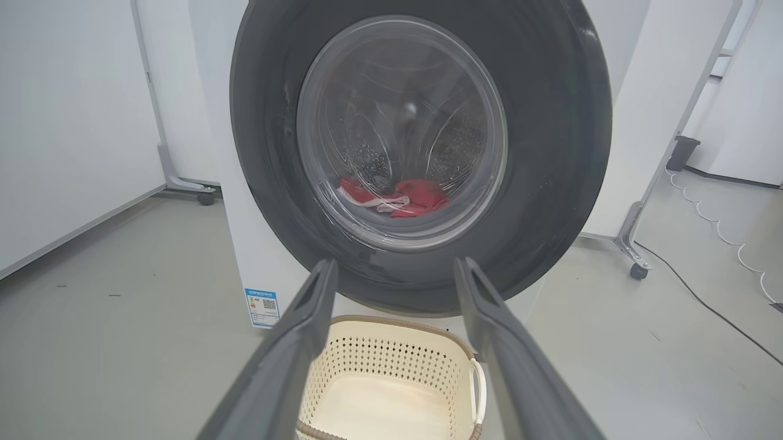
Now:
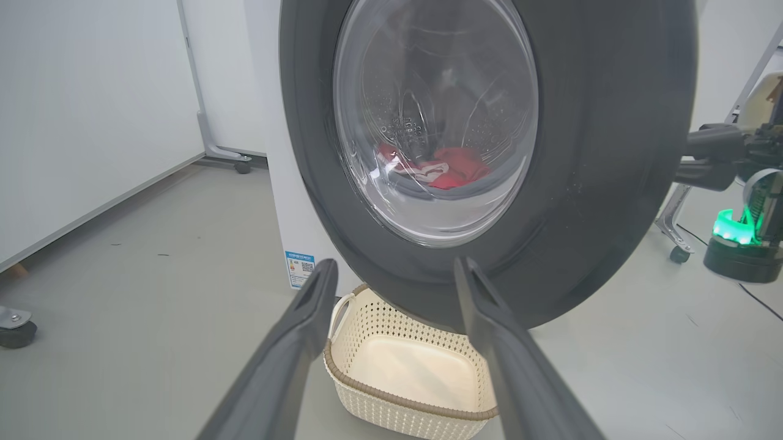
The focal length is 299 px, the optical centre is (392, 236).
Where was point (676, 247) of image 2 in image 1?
[635, 264]
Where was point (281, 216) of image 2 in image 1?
[238, 252]
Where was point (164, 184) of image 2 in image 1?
[121, 218]
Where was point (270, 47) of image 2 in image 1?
[222, 86]
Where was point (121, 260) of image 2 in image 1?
[68, 303]
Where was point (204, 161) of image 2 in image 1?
[165, 193]
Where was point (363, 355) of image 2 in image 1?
[328, 397]
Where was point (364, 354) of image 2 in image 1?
[330, 396]
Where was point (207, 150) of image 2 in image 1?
[168, 182]
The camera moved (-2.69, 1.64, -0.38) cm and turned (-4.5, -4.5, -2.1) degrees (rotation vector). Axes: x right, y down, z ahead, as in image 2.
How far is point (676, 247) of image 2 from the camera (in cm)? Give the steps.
In image 1: (635, 264)
Lens distortion: too large to triangulate
Estimated depth: about 100.6 cm
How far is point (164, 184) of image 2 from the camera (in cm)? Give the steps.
In image 1: (121, 218)
Lens distortion: too large to triangulate
Estimated depth: about 115.1 cm
